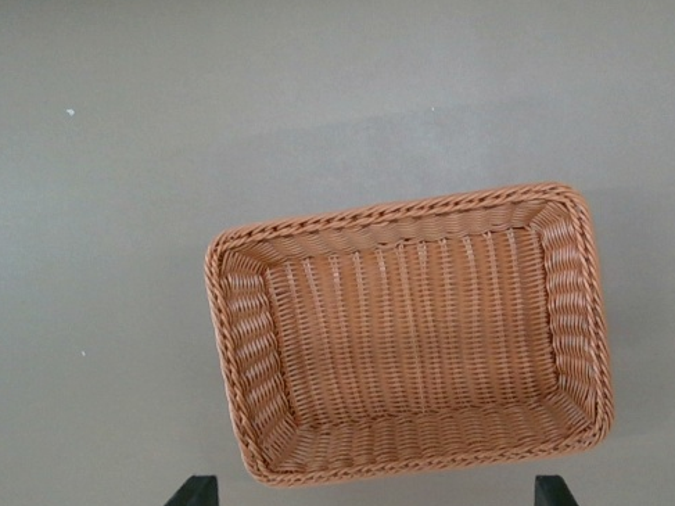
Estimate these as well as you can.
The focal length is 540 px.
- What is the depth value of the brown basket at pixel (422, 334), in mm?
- 534 mm
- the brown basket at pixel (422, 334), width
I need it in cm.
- 24.1 cm
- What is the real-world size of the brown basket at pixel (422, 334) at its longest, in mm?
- 339 mm
